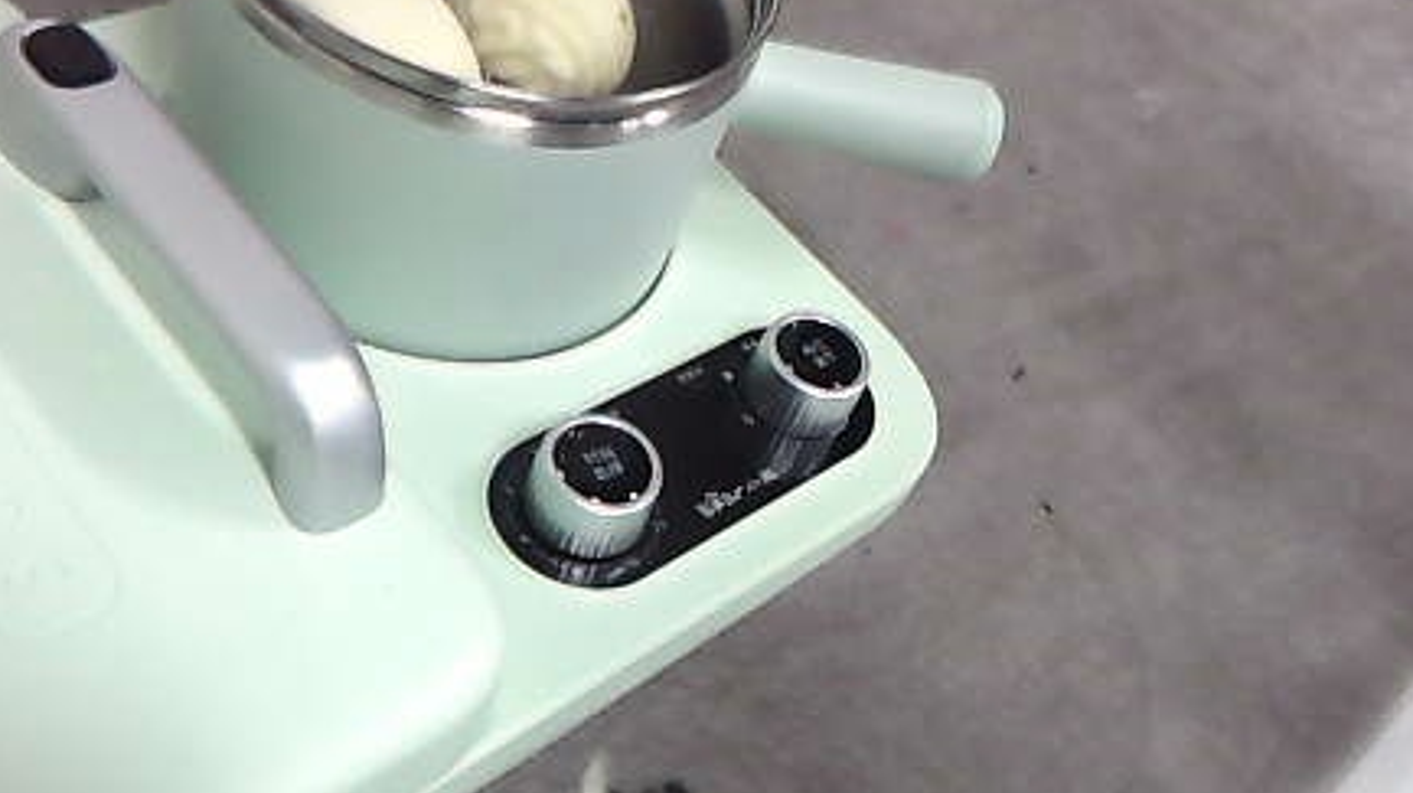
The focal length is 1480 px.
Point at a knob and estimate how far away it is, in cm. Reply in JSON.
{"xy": [592, 487], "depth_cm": 37.5}
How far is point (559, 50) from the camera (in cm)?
41.2
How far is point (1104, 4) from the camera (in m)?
0.743
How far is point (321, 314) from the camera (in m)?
0.313
